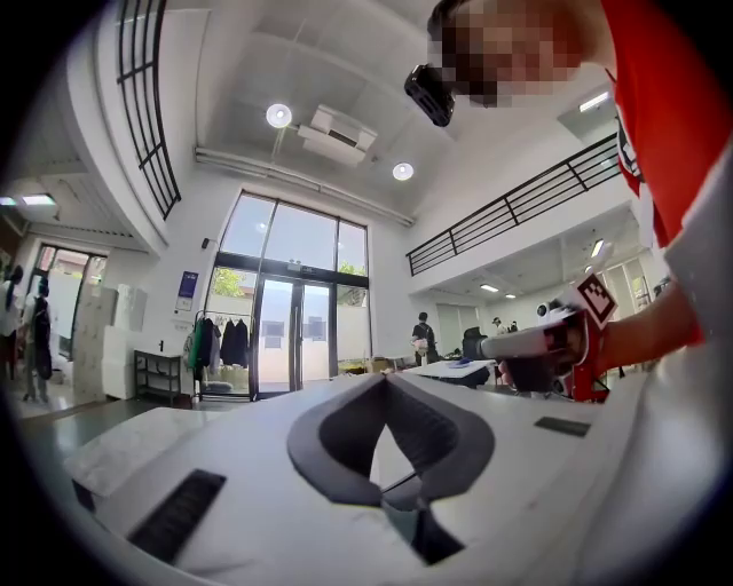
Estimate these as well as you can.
<question>distance from the spot at pixel x=301, y=303 to the spot at pixel x=286, y=240 (metres)?</question>
<answer>1.37 metres</answer>
<question>Report the depth value at the spot at pixel x=467, y=240. Give it in metres.</question>
<answer>3.26 metres</answer>
<question>distance camera the spot at pixel x=286, y=240
Give it in metres.</question>
<answer>3.32 metres</answer>
<question>Which lies at the greater depth: the spot at pixel x=412, y=221 or the spot at pixel x=455, y=222?</question>
<answer>the spot at pixel x=412, y=221</answer>
<question>Report the depth value at the spot at pixel x=301, y=303. Give it in metres.</question>
<answer>3.20 metres</answer>
<question>Hey, which is nearer the camera, the spot at pixel x=225, y=283 or the spot at pixel x=323, y=267?</question>
<answer>the spot at pixel x=225, y=283</answer>
